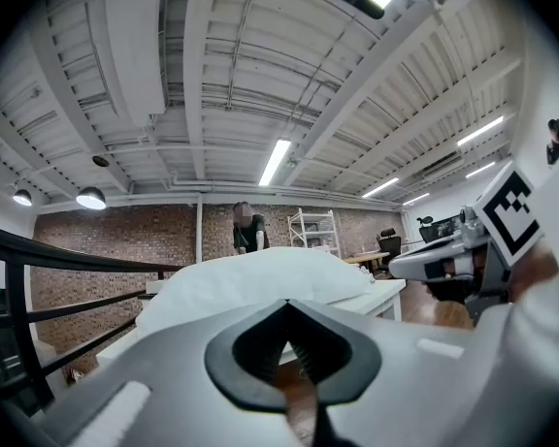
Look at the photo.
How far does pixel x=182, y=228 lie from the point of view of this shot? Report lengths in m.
About 2.873 meters
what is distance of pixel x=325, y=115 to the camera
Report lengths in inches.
About 74.0 inches
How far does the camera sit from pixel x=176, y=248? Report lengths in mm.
About 2701 millimeters
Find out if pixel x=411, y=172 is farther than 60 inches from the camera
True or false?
True
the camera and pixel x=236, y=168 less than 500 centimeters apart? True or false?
True
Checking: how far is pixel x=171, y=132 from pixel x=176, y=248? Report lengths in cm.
About 220.6 centimeters
